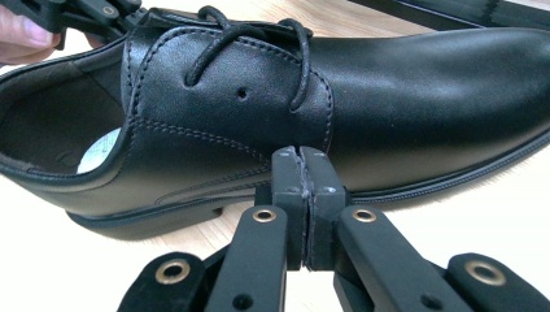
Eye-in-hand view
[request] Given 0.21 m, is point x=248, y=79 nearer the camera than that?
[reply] Yes
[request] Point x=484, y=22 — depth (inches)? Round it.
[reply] 7 in
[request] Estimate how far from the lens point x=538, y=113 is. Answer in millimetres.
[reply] 124 mm
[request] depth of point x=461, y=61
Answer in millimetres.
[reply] 124 mm
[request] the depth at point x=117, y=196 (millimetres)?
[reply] 118 mm
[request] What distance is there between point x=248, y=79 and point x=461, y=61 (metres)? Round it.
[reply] 0.10 m
